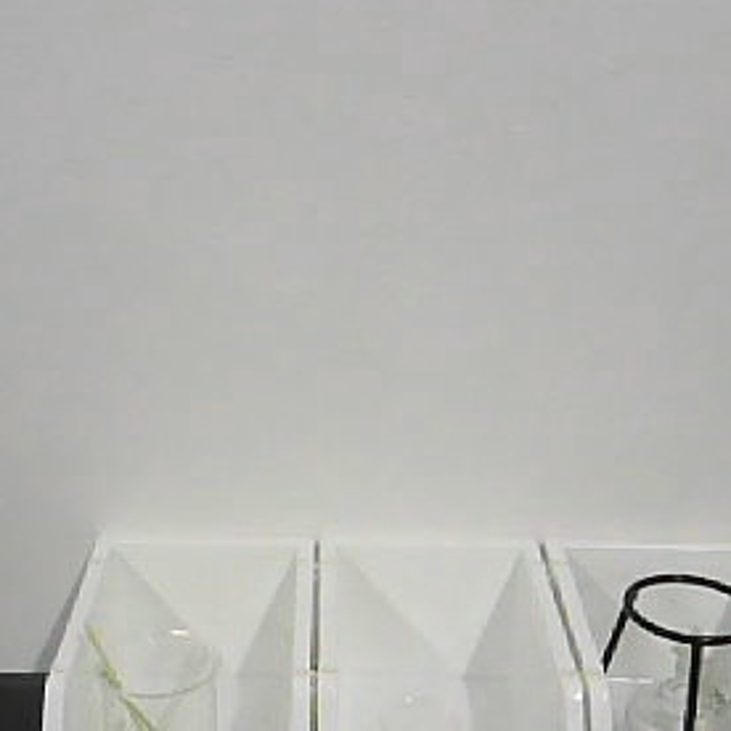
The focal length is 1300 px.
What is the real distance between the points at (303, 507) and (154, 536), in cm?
10.6
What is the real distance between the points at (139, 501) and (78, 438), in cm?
6.2
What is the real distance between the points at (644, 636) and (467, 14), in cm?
43.6
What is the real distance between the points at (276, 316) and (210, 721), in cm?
27.7
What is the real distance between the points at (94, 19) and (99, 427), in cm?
26.1
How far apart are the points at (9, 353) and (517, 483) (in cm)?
35.5
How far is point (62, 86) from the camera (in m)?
0.796
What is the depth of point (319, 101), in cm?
80.0
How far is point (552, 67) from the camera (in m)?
0.791
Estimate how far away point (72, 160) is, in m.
0.814
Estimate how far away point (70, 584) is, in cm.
93.6
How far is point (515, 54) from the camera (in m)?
0.789
